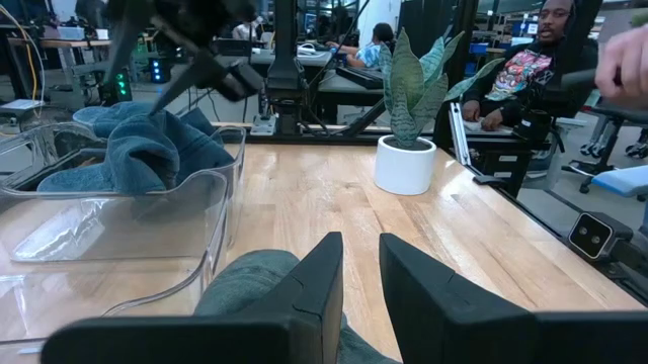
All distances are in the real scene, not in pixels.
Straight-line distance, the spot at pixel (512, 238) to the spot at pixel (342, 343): 358 mm.
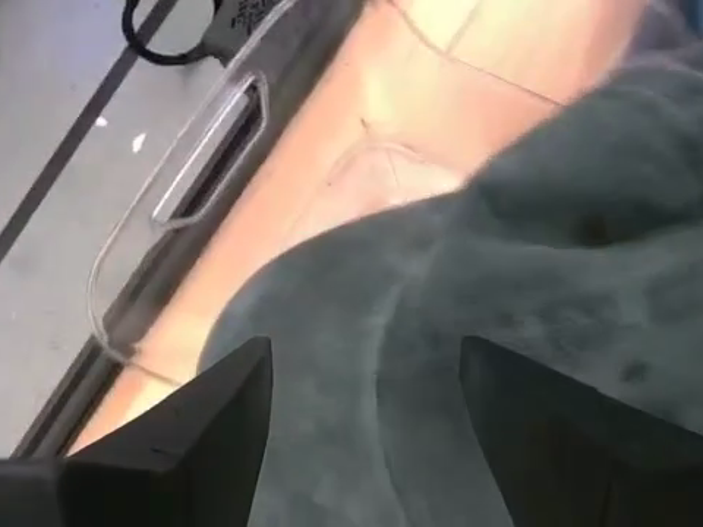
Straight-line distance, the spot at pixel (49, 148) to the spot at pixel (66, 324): 600 mm.
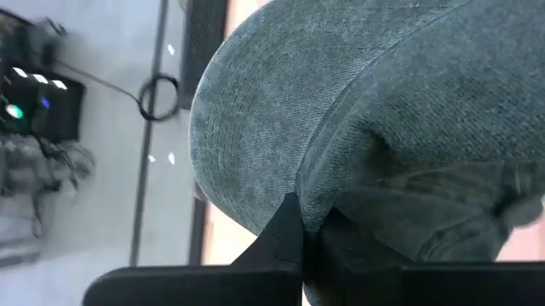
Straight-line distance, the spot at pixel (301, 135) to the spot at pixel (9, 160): 3136 mm.
